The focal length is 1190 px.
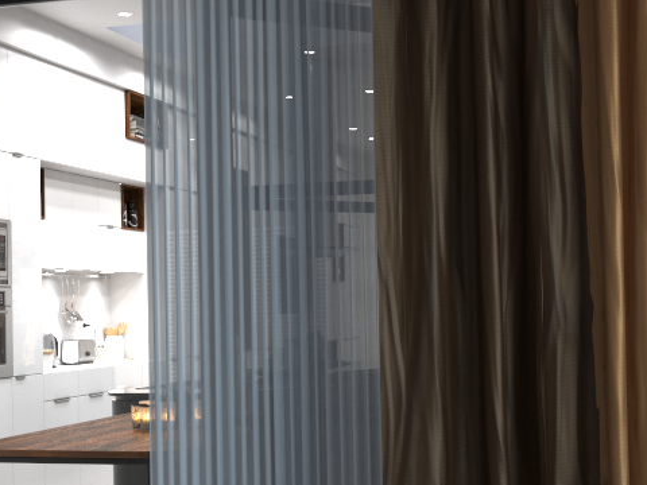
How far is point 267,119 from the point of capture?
7.99 feet

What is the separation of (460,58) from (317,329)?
0.59 m

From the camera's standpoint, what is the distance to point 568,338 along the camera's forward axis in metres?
2.15

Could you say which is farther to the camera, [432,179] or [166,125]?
[166,125]

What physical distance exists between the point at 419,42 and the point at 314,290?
1.72 ft

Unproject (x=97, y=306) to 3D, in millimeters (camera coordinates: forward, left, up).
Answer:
(9890, 1861, -530)

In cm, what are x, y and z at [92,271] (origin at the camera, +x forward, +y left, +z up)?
(953, 184, -23)

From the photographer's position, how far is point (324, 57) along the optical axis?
2.38 meters

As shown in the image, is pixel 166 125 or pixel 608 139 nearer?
pixel 608 139

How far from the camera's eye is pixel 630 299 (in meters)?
2.15

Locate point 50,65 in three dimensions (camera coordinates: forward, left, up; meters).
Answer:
(8.28, 1.87, 1.21)

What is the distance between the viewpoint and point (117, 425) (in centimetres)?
591

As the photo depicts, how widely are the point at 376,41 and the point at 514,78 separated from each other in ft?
0.88

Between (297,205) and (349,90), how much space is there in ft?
0.83

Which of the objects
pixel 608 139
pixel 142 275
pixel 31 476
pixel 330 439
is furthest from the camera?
pixel 142 275

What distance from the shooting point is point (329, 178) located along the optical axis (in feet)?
7.79

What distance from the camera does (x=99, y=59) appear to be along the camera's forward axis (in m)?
8.85

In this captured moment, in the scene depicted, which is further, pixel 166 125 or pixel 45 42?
pixel 45 42

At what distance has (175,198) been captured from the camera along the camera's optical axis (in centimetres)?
246

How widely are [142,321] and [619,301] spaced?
8.19 meters

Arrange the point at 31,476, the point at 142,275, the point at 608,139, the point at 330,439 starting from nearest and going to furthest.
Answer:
the point at 608,139 < the point at 330,439 < the point at 31,476 < the point at 142,275

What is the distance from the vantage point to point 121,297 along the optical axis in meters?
10.1

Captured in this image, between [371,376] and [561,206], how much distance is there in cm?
50
